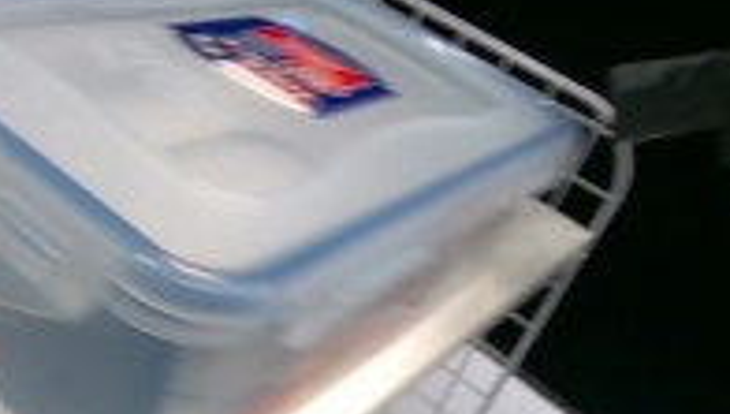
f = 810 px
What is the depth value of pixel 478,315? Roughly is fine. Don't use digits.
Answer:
twenty-nine centimetres
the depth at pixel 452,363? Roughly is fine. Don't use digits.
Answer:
fifty-nine centimetres
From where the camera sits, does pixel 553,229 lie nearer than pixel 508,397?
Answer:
yes
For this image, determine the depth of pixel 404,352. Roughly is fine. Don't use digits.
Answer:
twenty-six centimetres
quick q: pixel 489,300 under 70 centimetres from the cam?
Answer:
yes
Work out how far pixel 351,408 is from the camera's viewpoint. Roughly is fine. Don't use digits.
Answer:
twenty-three centimetres
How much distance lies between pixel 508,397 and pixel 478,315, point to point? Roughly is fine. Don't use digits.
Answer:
thirty-two centimetres
